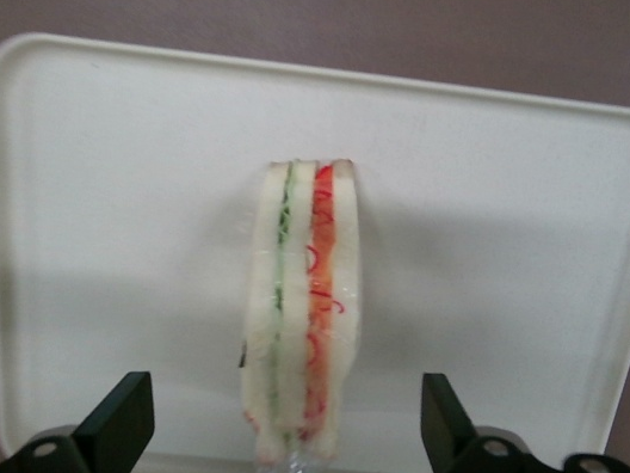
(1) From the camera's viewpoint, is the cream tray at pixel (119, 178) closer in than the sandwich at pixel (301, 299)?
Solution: Nope
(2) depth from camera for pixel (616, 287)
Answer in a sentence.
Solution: The camera sees pixel (616, 287) at a depth of 269 millimetres.
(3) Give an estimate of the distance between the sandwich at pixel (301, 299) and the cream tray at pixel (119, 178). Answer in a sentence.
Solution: The estimated distance from the cream tray at pixel (119, 178) to the sandwich at pixel (301, 299) is 130 millimetres.
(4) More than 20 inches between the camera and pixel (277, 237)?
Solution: Nope
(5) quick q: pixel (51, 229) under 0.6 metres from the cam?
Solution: Yep
